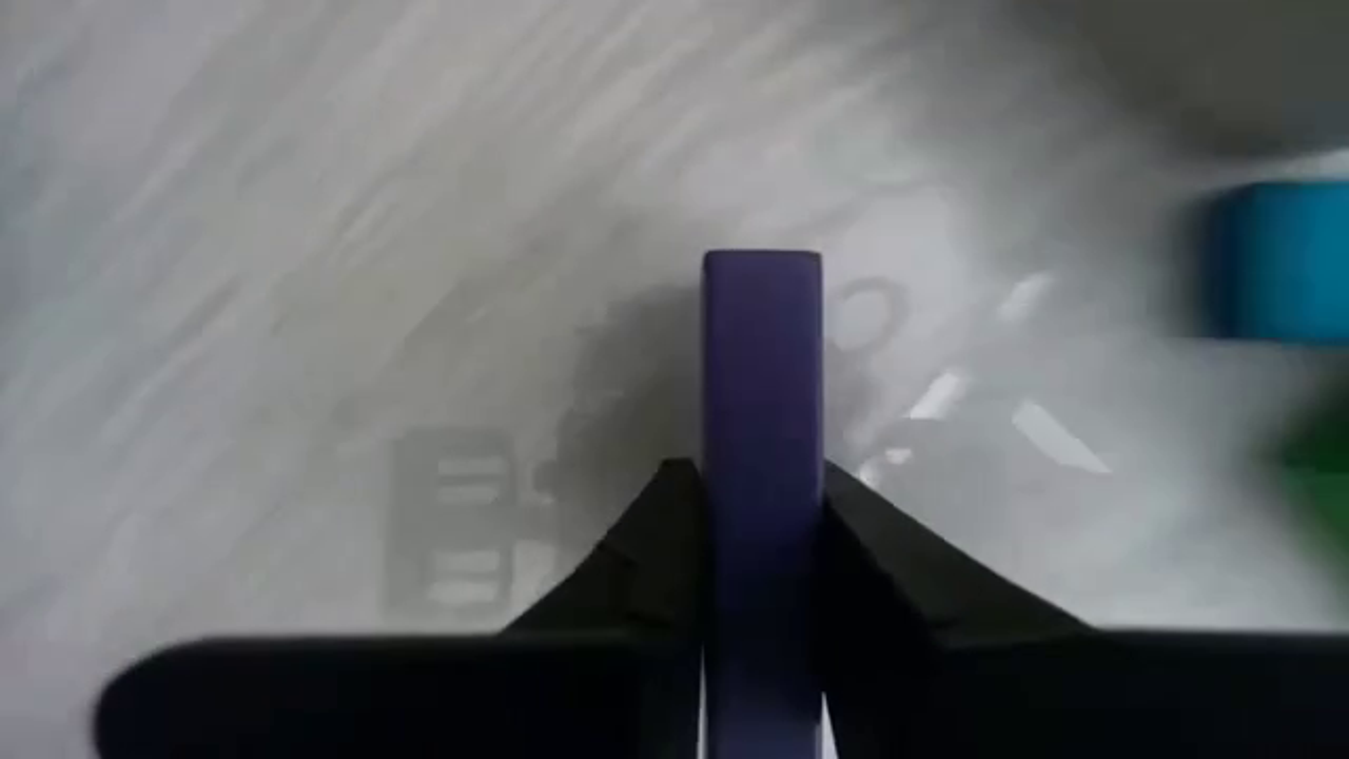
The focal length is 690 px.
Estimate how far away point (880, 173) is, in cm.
12.3
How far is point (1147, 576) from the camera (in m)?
0.125
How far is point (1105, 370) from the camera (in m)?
0.124
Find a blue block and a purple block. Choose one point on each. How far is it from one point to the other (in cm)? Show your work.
Blue block: at (1276, 275), depth ≈ 10.6 cm
Purple block: at (761, 283), depth ≈ 8.6 cm
Gap across the image ≈ 8.3 cm
Depth gap = 10.6 − 8.6 = 2.0 cm
Total distance = √(gap across the image² + depth gap²) = √(8.3² + 2.0²) = 8.5 cm
